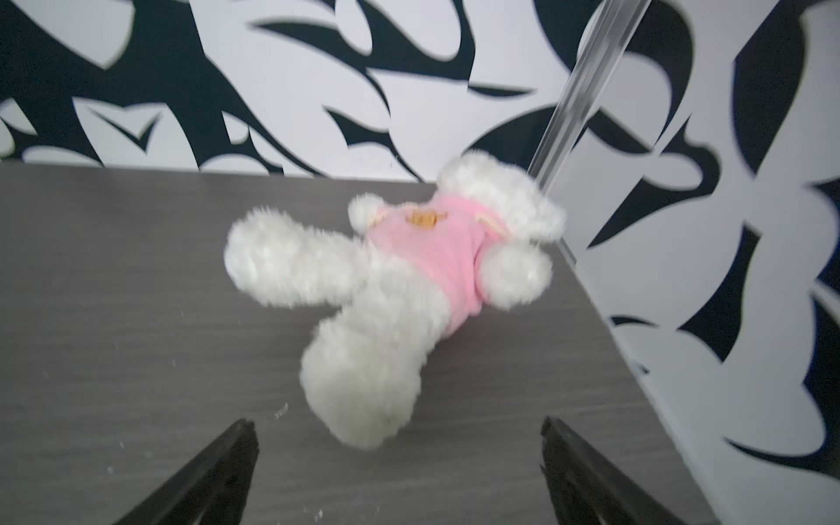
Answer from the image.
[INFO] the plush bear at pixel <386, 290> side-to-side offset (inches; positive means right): -0.6
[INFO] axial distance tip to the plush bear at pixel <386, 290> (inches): 4.3
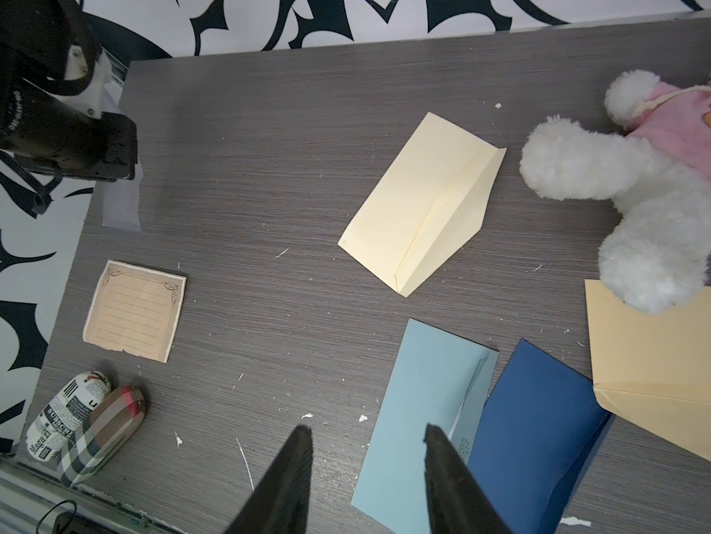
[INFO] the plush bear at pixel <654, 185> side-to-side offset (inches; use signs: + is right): +10.0
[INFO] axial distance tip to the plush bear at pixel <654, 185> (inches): 8.4
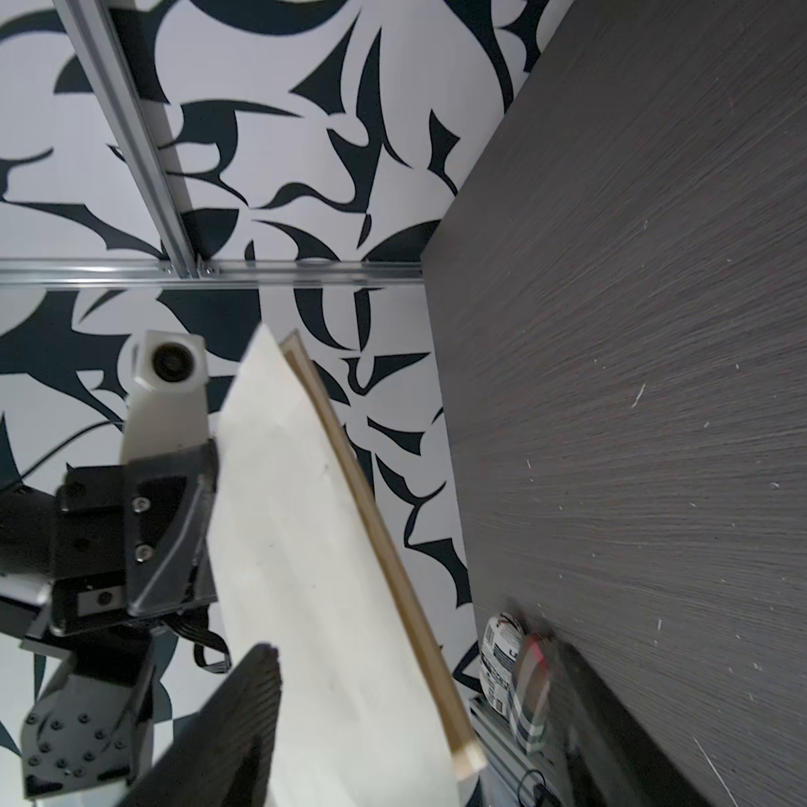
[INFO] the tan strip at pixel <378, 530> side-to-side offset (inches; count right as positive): -0.5
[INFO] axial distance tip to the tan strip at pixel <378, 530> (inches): 1.3
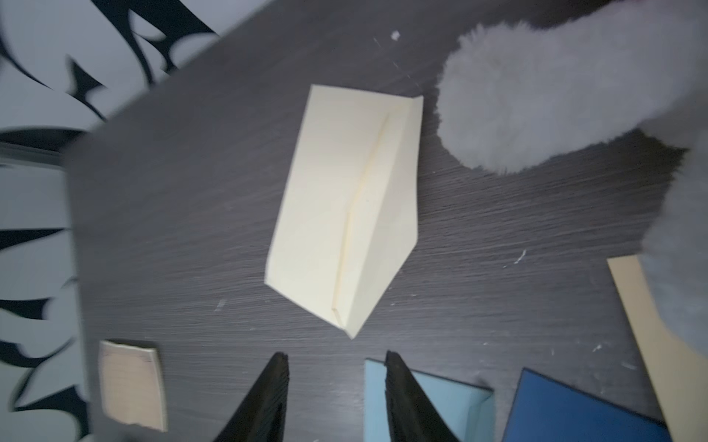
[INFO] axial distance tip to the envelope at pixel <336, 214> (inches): 6.9
